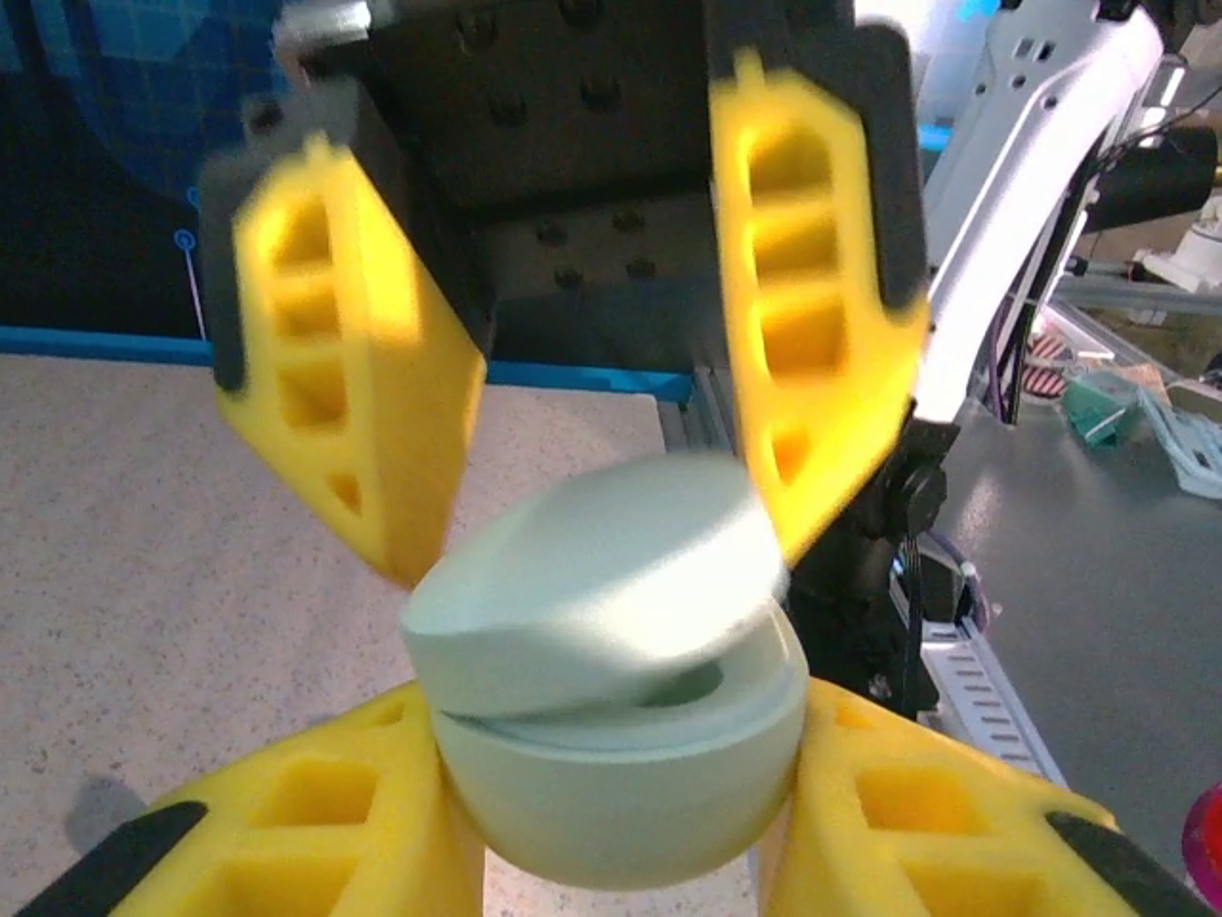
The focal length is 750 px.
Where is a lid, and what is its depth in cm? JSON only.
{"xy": [631, 572], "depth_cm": 6.3}
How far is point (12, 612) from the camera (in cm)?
40.4
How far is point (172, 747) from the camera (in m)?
0.35
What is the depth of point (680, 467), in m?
0.09
